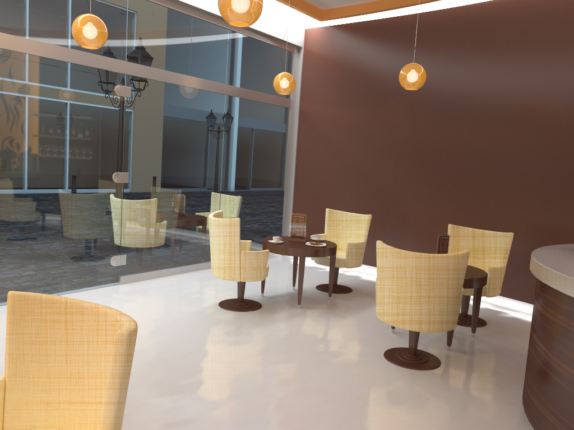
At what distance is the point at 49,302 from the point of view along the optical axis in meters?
2.05

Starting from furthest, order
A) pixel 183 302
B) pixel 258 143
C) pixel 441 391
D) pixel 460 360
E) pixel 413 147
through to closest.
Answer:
pixel 258 143, pixel 413 147, pixel 183 302, pixel 460 360, pixel 441 391

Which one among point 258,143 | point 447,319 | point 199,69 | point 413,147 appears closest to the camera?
point 447,319

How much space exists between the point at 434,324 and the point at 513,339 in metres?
1.56

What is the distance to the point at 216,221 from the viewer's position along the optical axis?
201 inches

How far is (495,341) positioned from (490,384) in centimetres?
112

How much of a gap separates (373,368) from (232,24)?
2819mm

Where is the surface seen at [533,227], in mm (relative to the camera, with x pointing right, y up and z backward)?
(2943, -144, -5938)

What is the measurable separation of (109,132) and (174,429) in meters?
3.77

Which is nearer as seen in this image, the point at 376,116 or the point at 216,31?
the point at 216,31

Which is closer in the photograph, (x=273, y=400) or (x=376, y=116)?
(x=273, y=400)

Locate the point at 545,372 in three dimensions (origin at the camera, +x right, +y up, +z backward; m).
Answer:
(1.52, -0.93, -2.94)

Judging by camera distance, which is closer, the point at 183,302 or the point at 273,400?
the point at 273,400

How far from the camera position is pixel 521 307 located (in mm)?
6173

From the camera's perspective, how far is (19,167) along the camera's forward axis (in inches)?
195

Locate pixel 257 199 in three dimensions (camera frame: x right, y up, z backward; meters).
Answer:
(-0.47, 0.25, -7.88)

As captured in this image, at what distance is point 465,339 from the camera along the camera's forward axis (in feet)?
16.0

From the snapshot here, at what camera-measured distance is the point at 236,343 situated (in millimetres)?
4362

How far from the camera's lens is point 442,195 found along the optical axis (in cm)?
682

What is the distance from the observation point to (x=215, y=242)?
204 inches

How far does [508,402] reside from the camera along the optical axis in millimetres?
3561

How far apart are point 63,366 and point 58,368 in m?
0.02

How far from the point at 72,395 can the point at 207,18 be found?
5.69m
